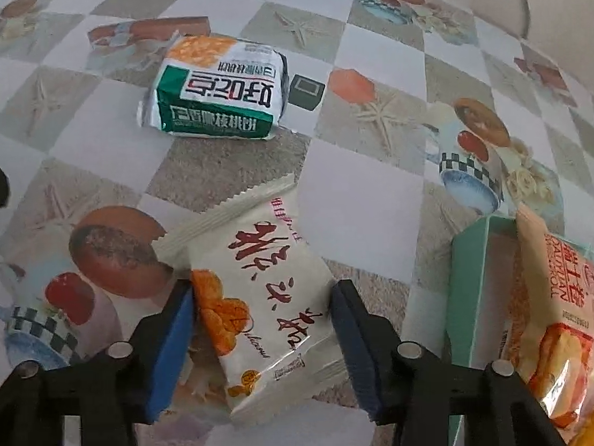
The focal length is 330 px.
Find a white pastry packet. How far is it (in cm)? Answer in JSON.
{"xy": [261, 285], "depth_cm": 11.7}
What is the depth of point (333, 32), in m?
0.218
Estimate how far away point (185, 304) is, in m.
0.106
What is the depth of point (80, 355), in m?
0.115
